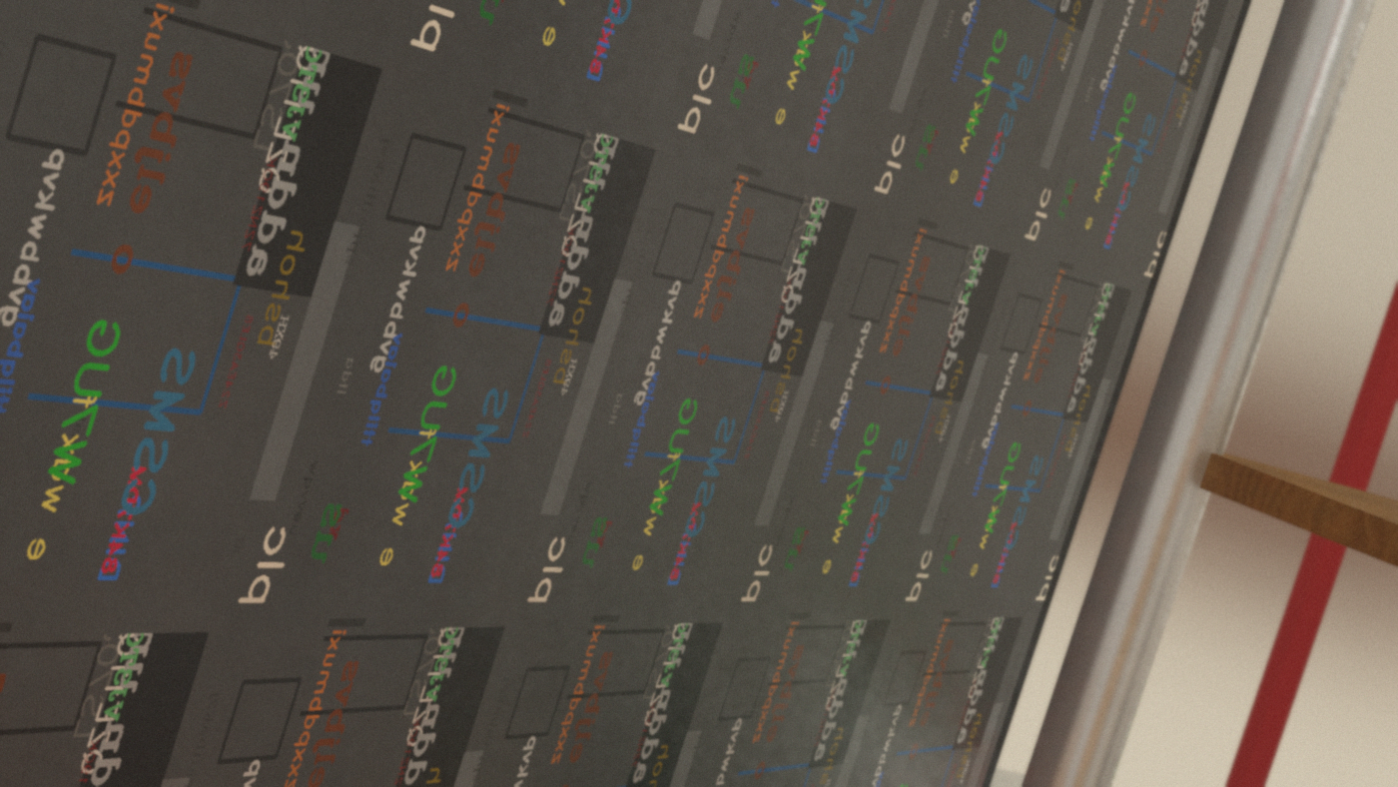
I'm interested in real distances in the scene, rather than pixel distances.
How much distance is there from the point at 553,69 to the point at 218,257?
0.100m

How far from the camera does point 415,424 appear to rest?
57.5 centimetres

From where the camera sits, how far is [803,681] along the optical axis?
0.783m

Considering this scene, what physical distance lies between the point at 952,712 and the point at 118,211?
465 mm

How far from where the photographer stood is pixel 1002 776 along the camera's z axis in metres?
5.951

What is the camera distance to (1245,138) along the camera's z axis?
659 mm

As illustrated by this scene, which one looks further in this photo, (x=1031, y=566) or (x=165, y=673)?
(x=1031, y=566)

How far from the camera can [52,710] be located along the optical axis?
0.503 meters

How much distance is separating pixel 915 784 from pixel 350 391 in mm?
374

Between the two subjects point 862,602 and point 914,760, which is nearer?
point 862,602

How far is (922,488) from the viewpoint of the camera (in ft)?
2.666

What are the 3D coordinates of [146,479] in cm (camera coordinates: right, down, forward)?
(-9.5, 1.5, 50.5)

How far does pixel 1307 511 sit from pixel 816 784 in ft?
0.721

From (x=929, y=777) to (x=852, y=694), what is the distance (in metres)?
0.086

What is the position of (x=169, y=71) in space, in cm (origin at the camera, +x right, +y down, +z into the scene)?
(-8.6, -5.2, 47.6)

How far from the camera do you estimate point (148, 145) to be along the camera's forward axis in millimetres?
477

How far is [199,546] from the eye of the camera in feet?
1.723

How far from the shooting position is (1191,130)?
0.910m

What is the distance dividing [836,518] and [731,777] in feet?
0.237

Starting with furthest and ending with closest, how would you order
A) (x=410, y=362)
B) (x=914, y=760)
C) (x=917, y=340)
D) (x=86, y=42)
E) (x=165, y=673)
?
(x=914, y=760), (x=917, y=340), (x=410, y=362), (x=165, y=673), (x=86, y=42)

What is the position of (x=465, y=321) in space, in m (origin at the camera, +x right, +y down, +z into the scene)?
(-0.046, -0.014, 0.579)

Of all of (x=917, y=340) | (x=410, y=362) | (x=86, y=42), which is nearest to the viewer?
(x=86, y=42)

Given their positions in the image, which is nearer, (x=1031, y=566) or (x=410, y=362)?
(x=410, y=362)
